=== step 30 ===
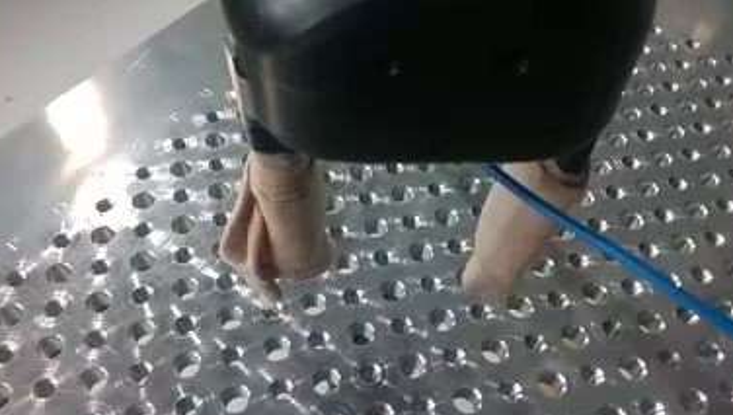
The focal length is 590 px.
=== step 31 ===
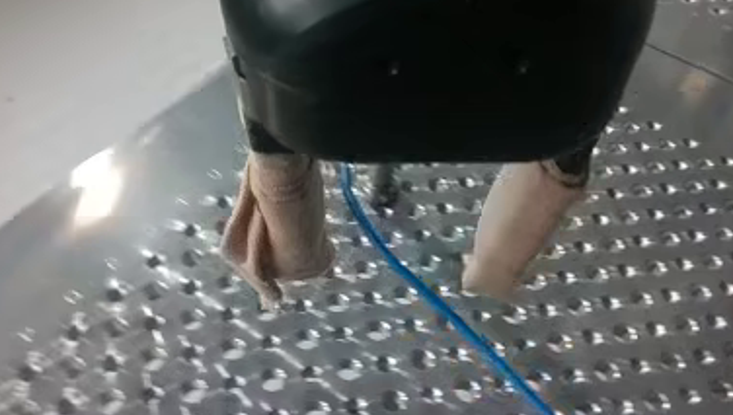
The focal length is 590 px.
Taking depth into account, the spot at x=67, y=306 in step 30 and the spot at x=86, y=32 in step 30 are 15.6 cm apart.
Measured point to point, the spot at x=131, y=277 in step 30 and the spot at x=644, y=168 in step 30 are 20.8 cm apart.
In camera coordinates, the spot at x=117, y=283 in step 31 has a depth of 23.8 cm.
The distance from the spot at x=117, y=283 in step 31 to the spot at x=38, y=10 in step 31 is 19.5 cm.
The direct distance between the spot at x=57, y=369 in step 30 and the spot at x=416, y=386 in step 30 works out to 11.4 cm.
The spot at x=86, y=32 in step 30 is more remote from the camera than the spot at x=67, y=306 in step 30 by 9.3 cm.
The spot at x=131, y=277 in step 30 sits 21.0 cm from the camera.
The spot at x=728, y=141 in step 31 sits 31.6 cm from the camera.
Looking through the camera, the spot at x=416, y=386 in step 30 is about 18.8 cm away.
